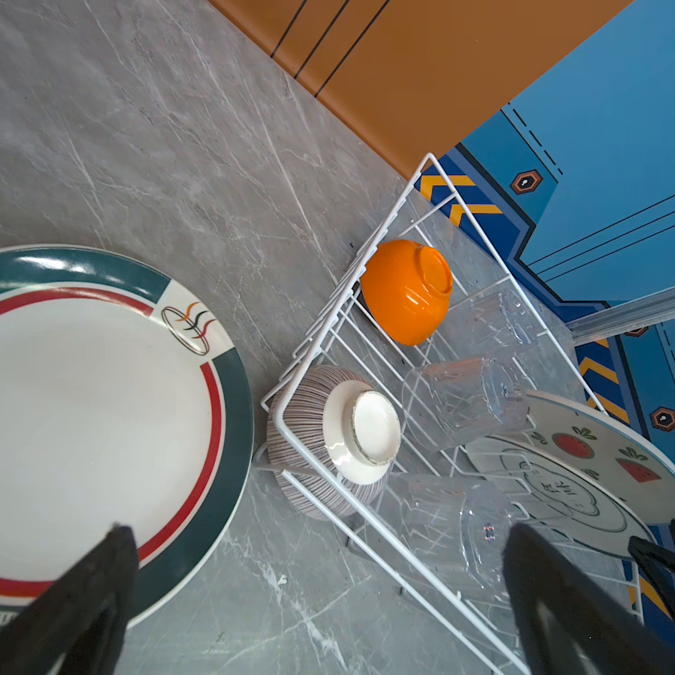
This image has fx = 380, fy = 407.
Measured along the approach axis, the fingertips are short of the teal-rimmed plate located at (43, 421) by 10.3cm.
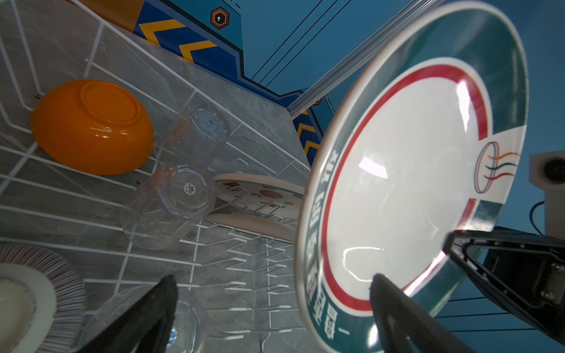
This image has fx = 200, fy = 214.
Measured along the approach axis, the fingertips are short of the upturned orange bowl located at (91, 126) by 14.8cm.
